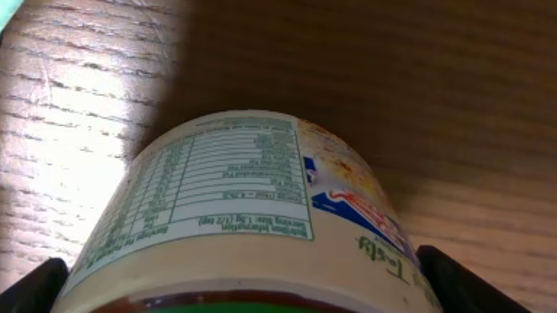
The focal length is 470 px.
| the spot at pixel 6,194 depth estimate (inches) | 5 |
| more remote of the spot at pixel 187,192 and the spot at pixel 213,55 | spot at pixel 213,55 |
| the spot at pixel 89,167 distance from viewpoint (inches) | 4 |
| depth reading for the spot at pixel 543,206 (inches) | 5 |
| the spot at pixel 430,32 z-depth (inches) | 4 |
